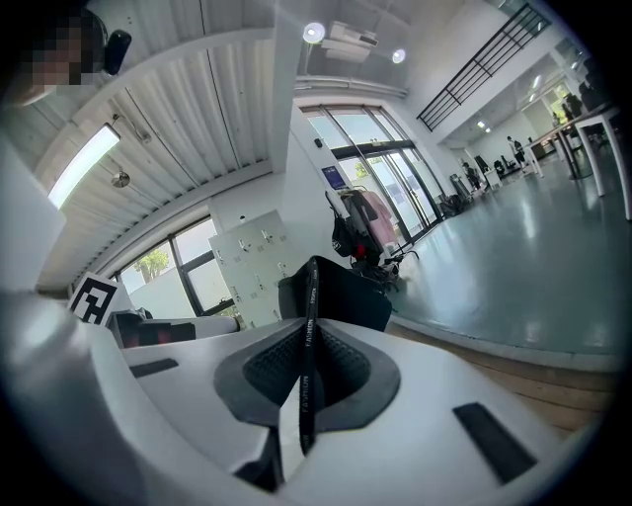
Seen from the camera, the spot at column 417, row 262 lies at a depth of 2.1 meters.
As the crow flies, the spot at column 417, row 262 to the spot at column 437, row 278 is 0.8 meters.
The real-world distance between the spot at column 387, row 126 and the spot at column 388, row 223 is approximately 4.2 meters.
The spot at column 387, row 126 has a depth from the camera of 3.8 meters.
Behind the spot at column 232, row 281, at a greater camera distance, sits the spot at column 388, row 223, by 0.7 meters.
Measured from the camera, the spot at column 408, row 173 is 3.5 meters away.
